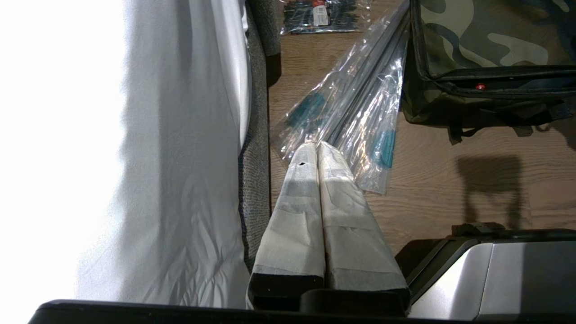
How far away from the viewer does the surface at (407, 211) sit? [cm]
66.4 centimetres
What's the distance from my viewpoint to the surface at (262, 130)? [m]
0.517 metres
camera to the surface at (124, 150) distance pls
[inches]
5.8 inches
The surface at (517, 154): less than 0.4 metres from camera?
No
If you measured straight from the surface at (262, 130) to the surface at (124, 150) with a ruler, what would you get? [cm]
37.6 centimetres
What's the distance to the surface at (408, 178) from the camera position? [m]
0.672 metres
